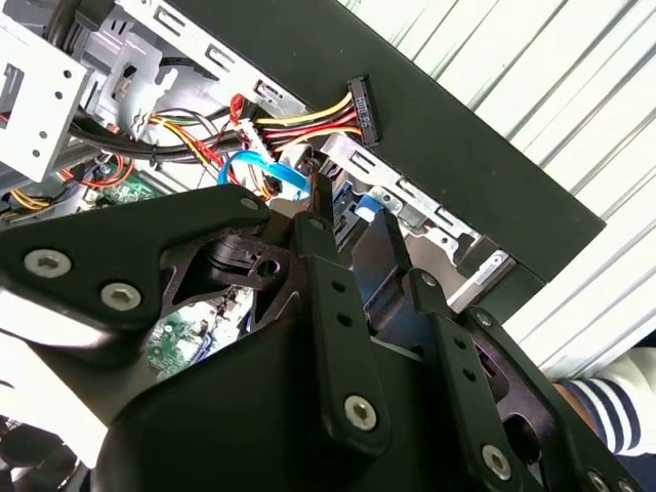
Farther one, point (x=377, y=38) or point (x=522, y=107)? Tell me briefly.
Depth comparison of point (x=377, y=38) and point (x=522, y=107): the farther is point (x=522, y=107).
Point (x=280, y=71) nearer to the lens than point (x=513, y=357)?
no
Depth to point (x=48, y=54), please. Give it in mm. Tell me briefly.
Seen from the camera, point (x=48, y=54) lies at a depth of 161 mm.
Along the viewing direction, how far away is point (x=547, y=305)? Give it in mm. Tell me briefly.
The camera is separated from point (x=547, y=305) by 392 mm.
Tell me how far it is between point (x=377, y=38) and point (x=547, y=305). Give it in mm. Tell me briefly.
The distance from point (x=377, y=38) to point (x=547, y=305) is 343 mm.
camera to point (x=112, y=146) distance pls
Give it in mm. Tell me briefly.
In camera coordinates, point (x=112, y=146) has a depth of 261 mm.
If you stretched a string from point (x=112, y=146) straight to point (x=513, y=357), how long would it be? Give it in mm. Tell me briefly.
The segment joining point (x=112, y=146) and point (x=513, y=357) has a length of 260 mm.
